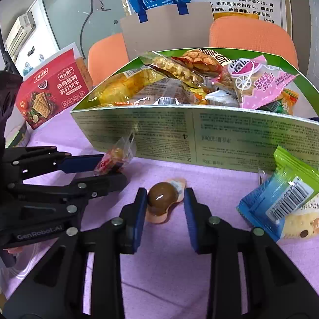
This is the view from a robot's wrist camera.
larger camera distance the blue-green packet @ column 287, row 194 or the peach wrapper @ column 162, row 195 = peach wrapper
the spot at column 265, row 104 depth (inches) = 3.9
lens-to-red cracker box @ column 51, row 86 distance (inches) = 11.4
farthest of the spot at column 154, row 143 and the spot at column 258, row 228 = spot at column 154, row 143
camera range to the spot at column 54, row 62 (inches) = 10.6
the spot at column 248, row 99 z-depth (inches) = 4.2
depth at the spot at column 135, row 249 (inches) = 2.7
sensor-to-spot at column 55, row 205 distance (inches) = 3.0
